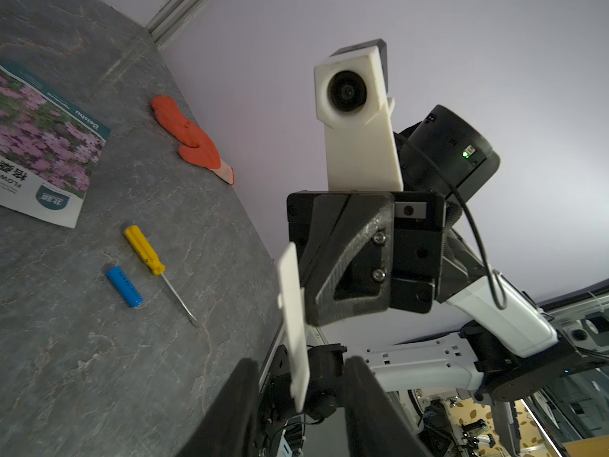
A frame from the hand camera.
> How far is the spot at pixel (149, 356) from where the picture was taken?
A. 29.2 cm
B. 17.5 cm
A
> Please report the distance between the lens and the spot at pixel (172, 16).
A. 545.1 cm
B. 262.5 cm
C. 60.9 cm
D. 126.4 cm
C
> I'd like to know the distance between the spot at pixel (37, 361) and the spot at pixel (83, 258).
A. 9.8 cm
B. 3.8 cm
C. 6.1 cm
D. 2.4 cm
A
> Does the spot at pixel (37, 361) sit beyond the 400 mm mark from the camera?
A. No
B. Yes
A
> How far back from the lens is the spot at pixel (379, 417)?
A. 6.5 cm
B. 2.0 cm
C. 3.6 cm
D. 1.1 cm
A
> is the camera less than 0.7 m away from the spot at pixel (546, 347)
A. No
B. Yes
B
